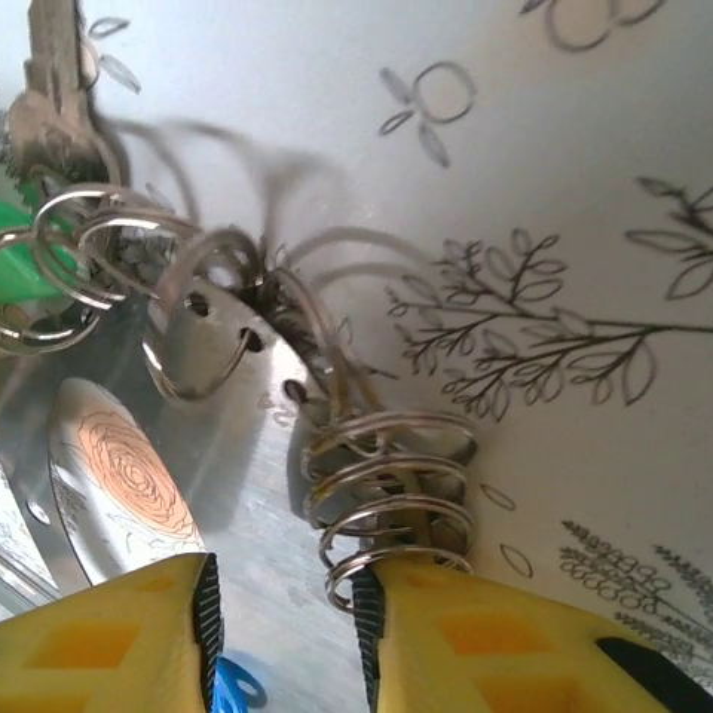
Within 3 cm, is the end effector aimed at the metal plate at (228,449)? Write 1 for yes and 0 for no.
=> 1
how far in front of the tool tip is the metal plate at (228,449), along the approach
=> about 1.9 cm
